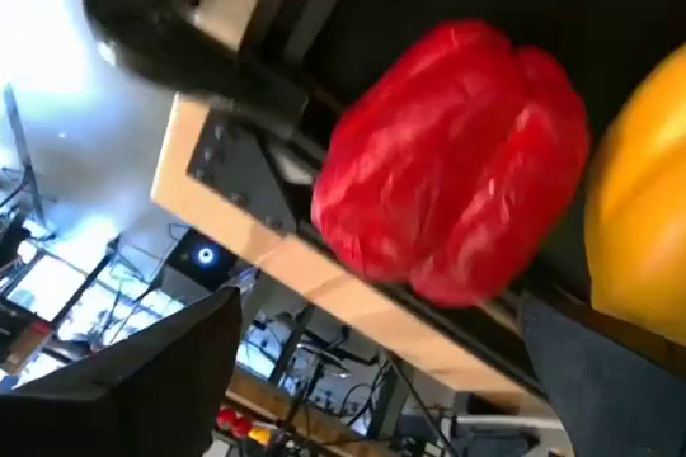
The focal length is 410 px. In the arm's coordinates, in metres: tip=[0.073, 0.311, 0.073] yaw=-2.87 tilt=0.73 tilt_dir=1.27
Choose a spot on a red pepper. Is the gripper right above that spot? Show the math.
Red pepper: at (455, 163)
Spot straight below the gripper: (398, 272)
Offset right in the image ≈ 0.006 m
Offset up in the image ≈ 0.028 m
Image right, in the arm's axes = (cos(yaw), sin(yaw)) = (cos(-2.87), sin(-2.87)) = (-0.963, -0.268)
Image up, in the arm's axes = (-sin(yaw), cos(yaw)) = (0.268, -0.963)
Move = offset right * image right + offset up * image up = 0.006 * (-0.963, -0.268) + 0.028 * (0.268, -0.963) = (0.002, -0.029) m
Goal = tip + move = (0.073, 0.311) + (0.002, -0.029) = (0.075, 0.282) m
Length of the move = sqrt(0.002^2 + (-0.029)^2) = 0.029 m
Lined up (within 0.02 m)? 0.029 >= 0.02, so no
